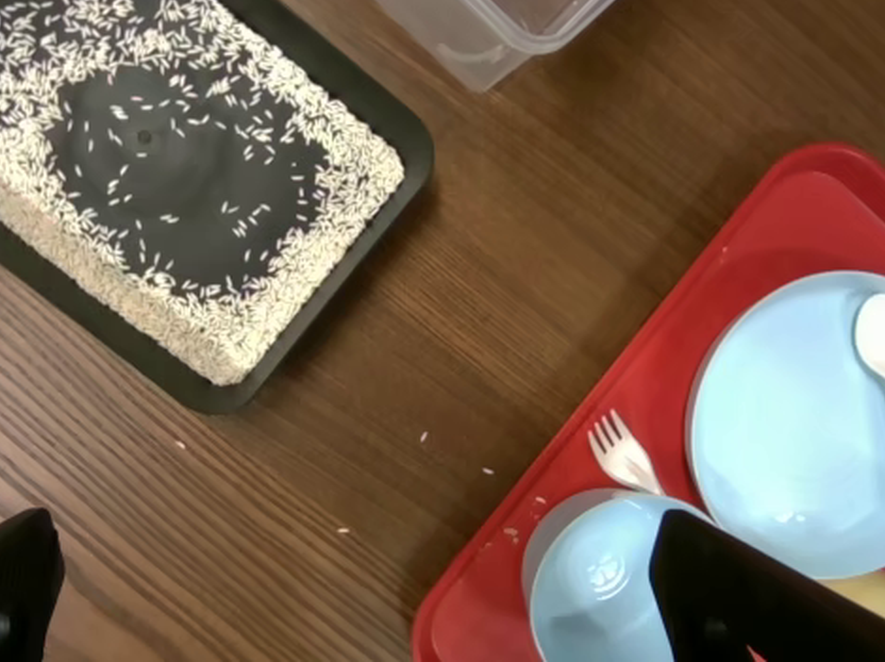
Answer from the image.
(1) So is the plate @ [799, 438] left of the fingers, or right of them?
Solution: The answer is right.
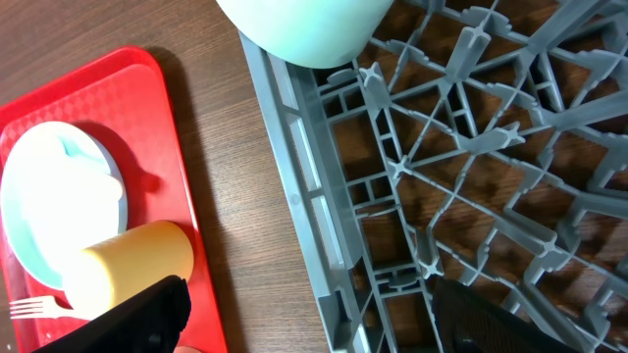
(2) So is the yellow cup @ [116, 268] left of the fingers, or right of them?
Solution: The answer is left.
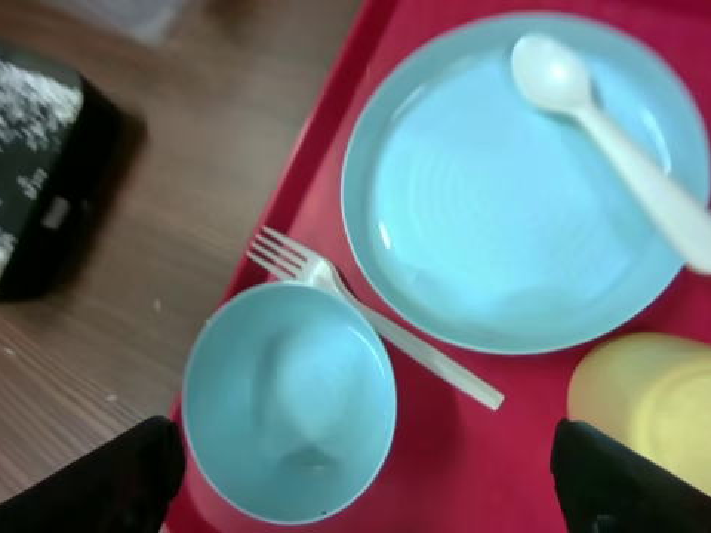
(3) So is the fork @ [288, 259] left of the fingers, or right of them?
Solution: The answer is left.
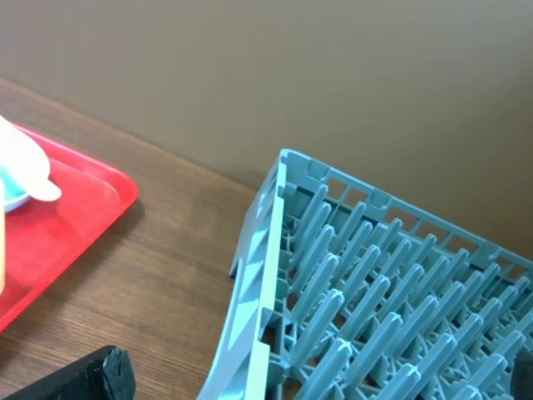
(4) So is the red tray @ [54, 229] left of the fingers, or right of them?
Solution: The answer is left.
